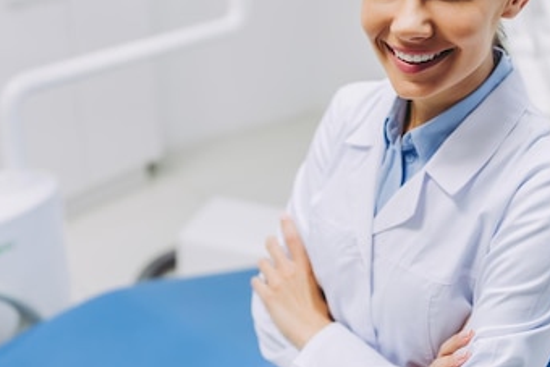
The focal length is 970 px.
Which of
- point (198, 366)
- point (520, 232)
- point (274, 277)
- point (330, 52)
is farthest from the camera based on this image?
point (330, 52)

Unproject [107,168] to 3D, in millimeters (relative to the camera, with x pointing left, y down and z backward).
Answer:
(557, -48, -3220)

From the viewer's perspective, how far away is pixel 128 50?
6.82 feet

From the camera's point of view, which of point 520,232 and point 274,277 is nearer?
point 520,232

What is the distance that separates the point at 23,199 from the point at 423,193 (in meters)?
1.21

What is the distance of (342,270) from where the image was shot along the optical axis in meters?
1.13

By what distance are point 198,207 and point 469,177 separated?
7.44 ft

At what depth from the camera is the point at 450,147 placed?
1.04 metres

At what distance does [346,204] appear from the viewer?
3.74ft

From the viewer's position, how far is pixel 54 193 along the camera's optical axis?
2099mm

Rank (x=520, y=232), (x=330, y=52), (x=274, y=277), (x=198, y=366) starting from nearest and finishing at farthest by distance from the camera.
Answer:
1. (x=520, y=232)
2. (x=274, y=277)
3. (x=198, y=366)
4. (x=330, y=52)

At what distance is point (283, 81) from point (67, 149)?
1114 mm

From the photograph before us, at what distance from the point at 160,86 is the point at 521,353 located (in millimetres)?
2671

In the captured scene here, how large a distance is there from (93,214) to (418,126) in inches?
89.3

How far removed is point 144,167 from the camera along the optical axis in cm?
342

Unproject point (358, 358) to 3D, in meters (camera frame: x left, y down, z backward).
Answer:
(-0.09, 0.19, -1.07)

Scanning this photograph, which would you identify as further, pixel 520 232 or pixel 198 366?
pixel 198 366

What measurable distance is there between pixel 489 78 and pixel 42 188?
50.6 inches

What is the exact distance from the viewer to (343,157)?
1.19 m

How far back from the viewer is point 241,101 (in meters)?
3.78

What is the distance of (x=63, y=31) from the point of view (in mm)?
2931

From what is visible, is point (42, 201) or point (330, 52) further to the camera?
point (330, 52)

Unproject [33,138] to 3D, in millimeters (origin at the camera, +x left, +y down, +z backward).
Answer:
(742, -139, -2958)
